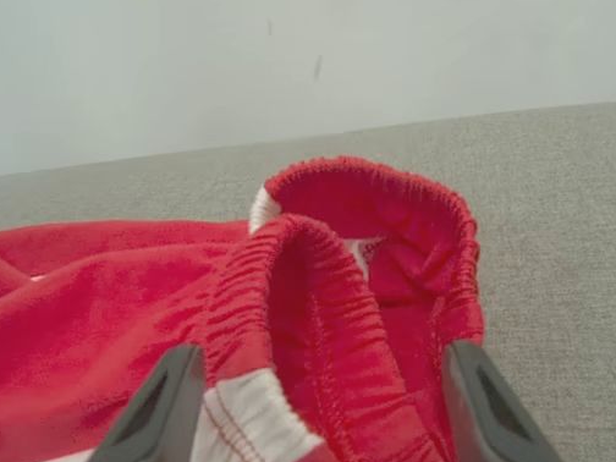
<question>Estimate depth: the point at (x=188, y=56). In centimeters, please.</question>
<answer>57.5cm</answer>
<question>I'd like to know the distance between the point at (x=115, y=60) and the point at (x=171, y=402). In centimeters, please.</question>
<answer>54.6cm</answer>
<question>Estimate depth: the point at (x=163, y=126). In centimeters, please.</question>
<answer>60.9cm</answer>
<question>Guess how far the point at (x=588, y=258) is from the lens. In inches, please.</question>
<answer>8.1in</answer>
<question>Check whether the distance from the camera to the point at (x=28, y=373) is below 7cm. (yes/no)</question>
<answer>No</answer>
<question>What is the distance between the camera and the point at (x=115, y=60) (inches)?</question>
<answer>23.2in</answer>
